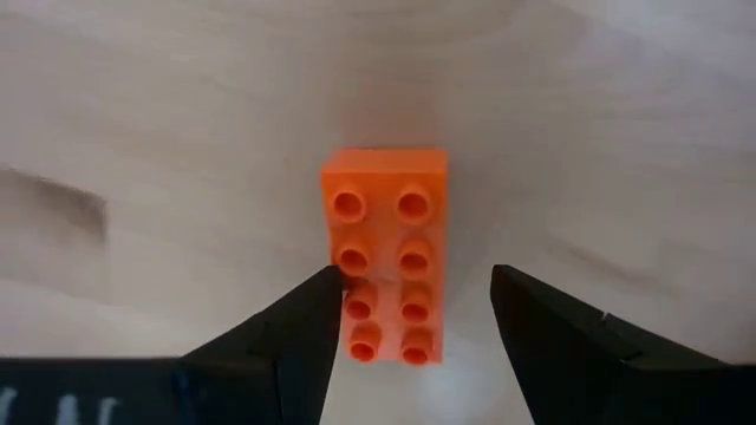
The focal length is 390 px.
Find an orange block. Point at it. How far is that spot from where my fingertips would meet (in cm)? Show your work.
Where the fingertips would meet: at (416, 280), depth: about 10.9 cm
Orange block: at (382, 183), depth: about 8.9 cm
Forward = object depth - fingertip depth = 8.9 - 10.9 = -2.0 cm
Right of the fingertips: about -1.0 cm
Down from the fingertips: about -2.6 cm
Total distance = sqrt(forward^2 + right^2 + down^2) = sqrt((-2.0)^2 + (-1.0)^2 + (-2.6)^2) = 3.4 cm
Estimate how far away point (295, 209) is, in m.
0.12
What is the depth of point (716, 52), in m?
0.09
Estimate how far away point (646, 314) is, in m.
0.13
